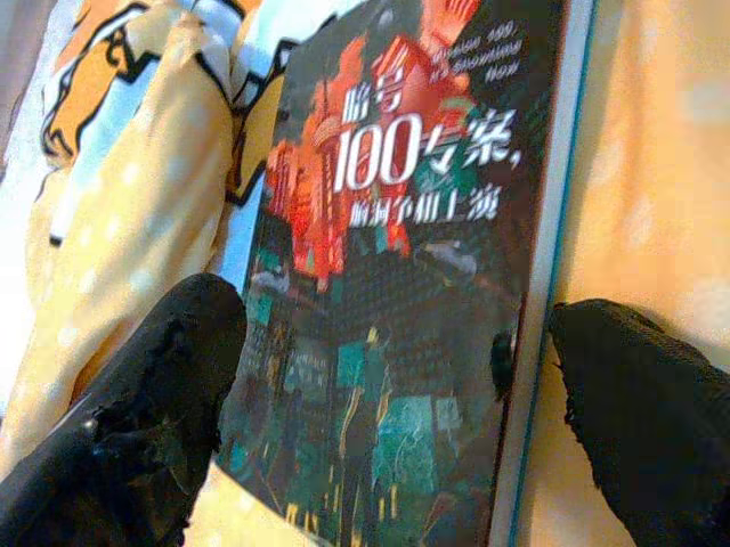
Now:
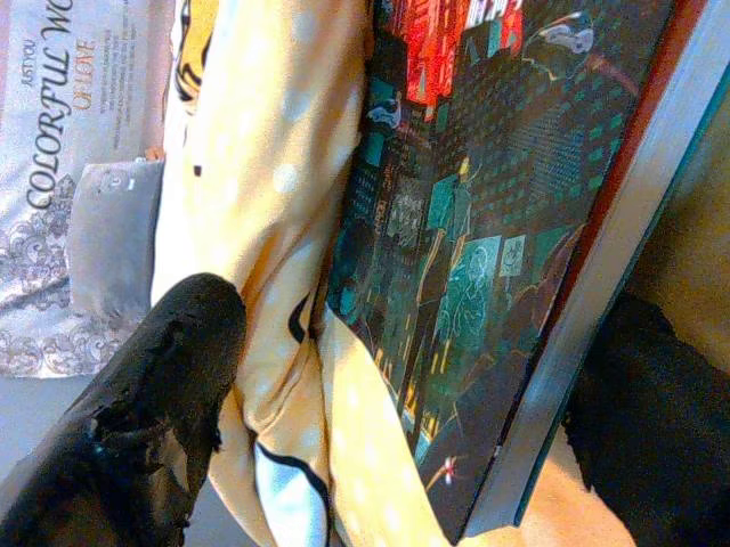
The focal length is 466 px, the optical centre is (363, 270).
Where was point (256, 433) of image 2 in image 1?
hidden
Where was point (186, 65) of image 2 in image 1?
[57, 130]
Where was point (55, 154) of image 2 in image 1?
out of view
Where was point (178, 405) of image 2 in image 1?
on the gripper
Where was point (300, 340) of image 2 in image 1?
hidden
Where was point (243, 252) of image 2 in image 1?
[89, 334]
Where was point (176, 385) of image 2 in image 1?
on the gripper
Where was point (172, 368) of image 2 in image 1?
on the gripper
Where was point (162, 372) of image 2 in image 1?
on the gripper
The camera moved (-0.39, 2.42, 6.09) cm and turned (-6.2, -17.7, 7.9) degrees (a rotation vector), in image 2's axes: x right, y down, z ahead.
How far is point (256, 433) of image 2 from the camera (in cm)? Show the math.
Same point in image 1: hidden, so can't triangulate
Depth ≈ 24.2 cm
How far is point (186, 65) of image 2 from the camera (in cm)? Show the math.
Same point in image 1: (57, 130)
Lens distortion: small
Without the rotation = (57, 130) rotated by (6.2, 17.7, -7.9) degrees = (210, 127)
Disparity in y = 127 - 65 = 62 px
Pixels from centre = 127 - 270 = -143 px
Depth = (focal length × move down - pixels from centre × move ahead) / disparity = (466 × 2.42 - (-143) × 6.09) / 62 = (1127.72 - (-870.87)) / 62 = 1998.59 / 62 = 32.2 cm
